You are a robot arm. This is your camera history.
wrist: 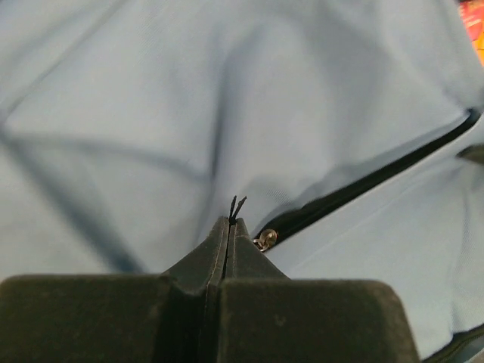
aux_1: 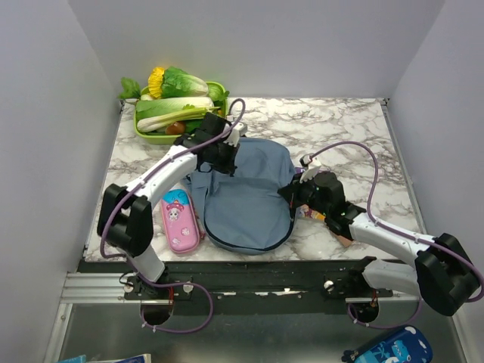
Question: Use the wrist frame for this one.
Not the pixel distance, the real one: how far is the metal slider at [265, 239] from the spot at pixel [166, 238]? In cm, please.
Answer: 6.4

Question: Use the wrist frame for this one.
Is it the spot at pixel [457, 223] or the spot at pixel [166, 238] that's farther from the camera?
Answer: spot at pixel [457, 223]

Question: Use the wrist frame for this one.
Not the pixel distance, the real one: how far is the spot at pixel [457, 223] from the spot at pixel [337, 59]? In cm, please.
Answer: 16.8

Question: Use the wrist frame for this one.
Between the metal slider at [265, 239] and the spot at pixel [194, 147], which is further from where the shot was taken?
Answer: metal slider at [265, 239]

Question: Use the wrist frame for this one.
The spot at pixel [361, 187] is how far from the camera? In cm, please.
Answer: 20.9

